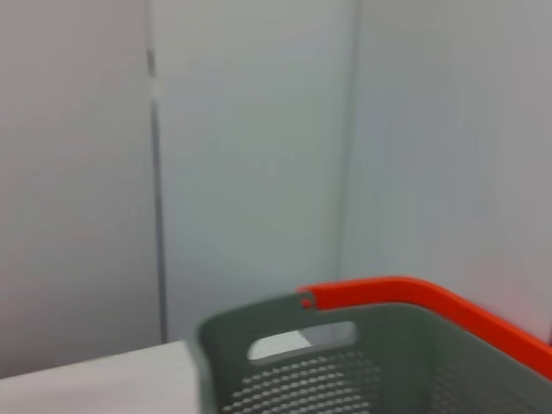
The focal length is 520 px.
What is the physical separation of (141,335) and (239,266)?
186 mm

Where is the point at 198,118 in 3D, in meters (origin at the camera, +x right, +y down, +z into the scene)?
(-0.115, -0.128, 0.729)

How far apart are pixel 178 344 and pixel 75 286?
0.170 meters

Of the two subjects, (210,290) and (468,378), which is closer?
(468,378)

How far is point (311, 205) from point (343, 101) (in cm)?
17.1

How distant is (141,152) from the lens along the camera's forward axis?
0.719 metres

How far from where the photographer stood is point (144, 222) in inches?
29.86

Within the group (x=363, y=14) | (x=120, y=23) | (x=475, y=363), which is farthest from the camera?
(x=363, y=14)

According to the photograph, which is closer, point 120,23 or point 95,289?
point 120,23

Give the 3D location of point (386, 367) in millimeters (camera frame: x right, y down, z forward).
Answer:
(107, 160, 534)

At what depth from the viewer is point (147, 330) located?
0.828 m

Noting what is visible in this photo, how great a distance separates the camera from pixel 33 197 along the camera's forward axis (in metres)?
0.681

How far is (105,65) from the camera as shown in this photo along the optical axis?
662 mm

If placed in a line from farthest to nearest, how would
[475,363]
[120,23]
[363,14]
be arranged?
[363,14] → [120,23] → [475,363]

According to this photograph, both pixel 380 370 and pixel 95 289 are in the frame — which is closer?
pixel 380 370

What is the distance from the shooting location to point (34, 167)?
66.8cm

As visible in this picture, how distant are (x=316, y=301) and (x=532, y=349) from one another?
0.185m

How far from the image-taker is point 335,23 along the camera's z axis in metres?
0.761

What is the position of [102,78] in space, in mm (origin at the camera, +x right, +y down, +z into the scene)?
(-226, -166, 664)

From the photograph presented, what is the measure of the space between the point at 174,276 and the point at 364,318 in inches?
15.18

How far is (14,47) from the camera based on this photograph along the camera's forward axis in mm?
614

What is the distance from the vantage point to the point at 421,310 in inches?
20.39
